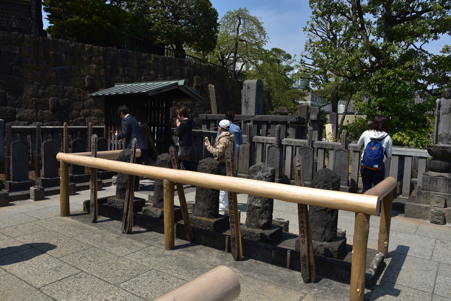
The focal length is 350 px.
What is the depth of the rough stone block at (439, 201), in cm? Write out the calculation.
Opposite edges: (430, 201), (445, 201)
Physical size ≈ 24.9 cm
Size in the image = 445 - 430 = 15 px
Distance = focal length × physical size / size in the image = 350 × 24.9 / 15 = 581.0 cm
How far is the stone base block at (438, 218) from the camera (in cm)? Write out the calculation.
Opposite edges: (429, 217), (445, 217)
Physical size ≈ 23.0 cm
Size in the image = 445 - 429 = 16 px
Distance = focal length × physical size / size in the image = 350 × 23.0 / 16 = 503.1 cm
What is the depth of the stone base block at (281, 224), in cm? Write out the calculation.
Opposite edges: (272, 223), (289, 223)
Physical size ≈ 20.9 cm
Size in the image = 289 - 272 = 17 px
Distance = focal length × physical size / size in the image = 350 × 20.9 / 17 = 430.3 cm
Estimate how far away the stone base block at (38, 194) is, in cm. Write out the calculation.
Opposite edges: (36, 185), (36, 200)
Physical size ≈ 26.9 cm
Size in the image = 200 - 185 = 15 px
Distance = focal length × physical size / size in the image = 350 × 26.9 / 15 = 627.7 cm
